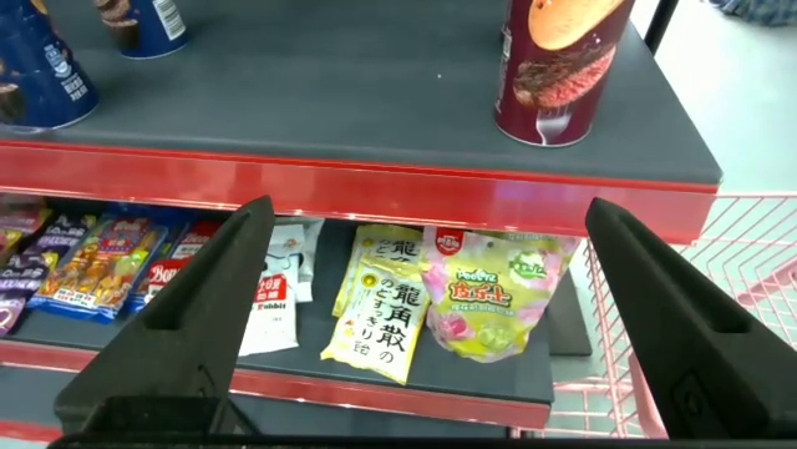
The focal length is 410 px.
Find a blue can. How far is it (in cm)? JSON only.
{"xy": [145, 24], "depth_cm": 35.5}
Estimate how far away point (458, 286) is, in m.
0.527
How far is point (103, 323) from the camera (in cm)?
65.1
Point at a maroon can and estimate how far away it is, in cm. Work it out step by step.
Location: (563, 33)
Endpoints: (502, 63), (606, 75)
Apparent span = sqrt((606 - 502)^2 + (75 - 63)^2) = 105 px
Real span: about 5.9 cm
Depth = focal length * real span / apparent span = 410 * 5.9 / 105 = 23.0 cm
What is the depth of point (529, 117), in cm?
25.4
